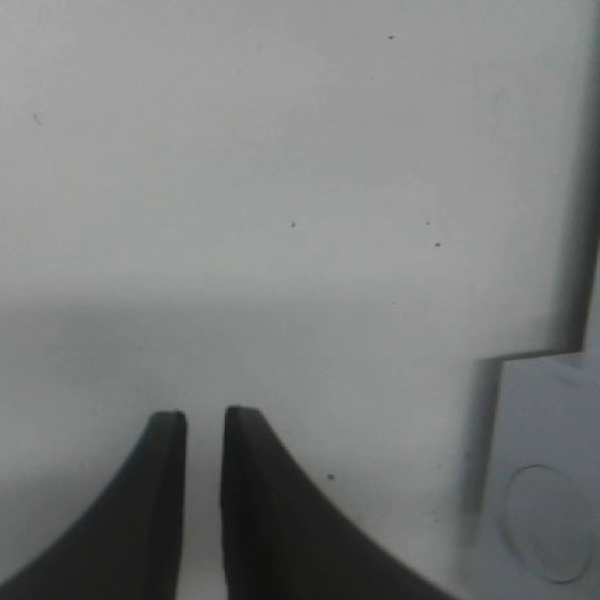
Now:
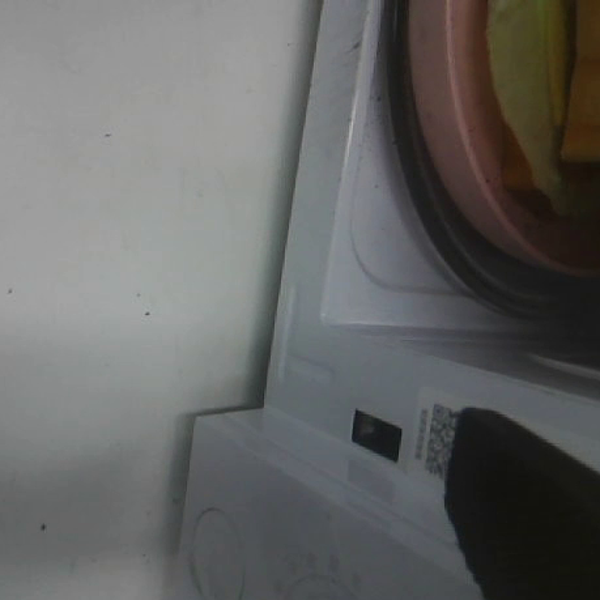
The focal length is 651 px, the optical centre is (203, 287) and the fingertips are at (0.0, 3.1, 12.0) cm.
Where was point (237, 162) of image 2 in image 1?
[541, 55]
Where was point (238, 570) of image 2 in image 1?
[582, 537]
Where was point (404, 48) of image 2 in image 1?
out of view
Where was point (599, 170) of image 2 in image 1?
out of view
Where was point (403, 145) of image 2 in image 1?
out of view
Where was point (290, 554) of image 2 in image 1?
out of view
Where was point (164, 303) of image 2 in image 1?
[456, 232]
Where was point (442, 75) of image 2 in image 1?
out of view
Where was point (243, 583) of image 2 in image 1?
[591, 553]
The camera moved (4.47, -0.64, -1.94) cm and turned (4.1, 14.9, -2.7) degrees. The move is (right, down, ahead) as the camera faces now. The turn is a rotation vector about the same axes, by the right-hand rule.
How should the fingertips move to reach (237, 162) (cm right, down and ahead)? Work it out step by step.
Match in image 1: (541, 55)
Lens distortion: small
With the camera's turn undone = (541, 55) rotated by (-4.1, -14.9, 2.7) degrees = (351, 135)
Shift in x = 351 − 237 = 114 px
Pixels from centre = 351 − 203 = 148 px
Depth = (focal length × move right − pixels from centre × move ahead) ÷ shift = (651 × 4.47 − 148 × (-1.94)) ÷ 114 = (2909.97 − (-287.12)) ÷ 114 = 3197.09 ÷ 114 = 28.0 cm
Right of the camera = (x − centre x) × depth ÷ focal length = (237 − 203) × 28.0 ÷ 651 = 1.5 cm
Down from the camera = (y − centre y) × depth ÷ focal length = (162 − 287) × 28.0 ÷ 651 = -5.4 cm
Offset = (right, down, depth) − fingertips = (1.5, -5.4, 28.0) − (0.0, 3.1, 12.0) = (1.5, -8.5, 16.0) cm
Between the fingers? no
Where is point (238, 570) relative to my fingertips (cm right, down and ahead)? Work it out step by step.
Match in image 1: (582, 537)
Lens distortion: small
With the camera's turn undone = (582, 537) rotated by (-4.1, -14.9, 2.7) degrees = (377, 575)
Shift in x = 377 − 238 = 139 px
Pixels from centre = 377 − 203 = 174 px
Depth = (focal length × move right − pixels from centre × move ahead) ÷ shift = (651 × 4.47 − 174 × (-1.94)) ÷ 139 = (2909.97 − (-337.56)) ÷ 139 = 3247.53 ÷ 139 = 23.4 cm
Right of the camera = (x − centre x) × depth ÷ focal length = (238 − 203) × 23.4 ÷ 651 = 1.3 cm
Down from the camera = (y − centre y) × depth ÷ focal length = (570 − 287) × 23.4 ÷ 651 = 10.2 cm
Offset = (right, down, depth) − fingertips = (1.3, 10.2, 23.4) − (0.0, 3.1, 12.0) = (1.3, 7.1, 11.4) cm
Between the fingers? no
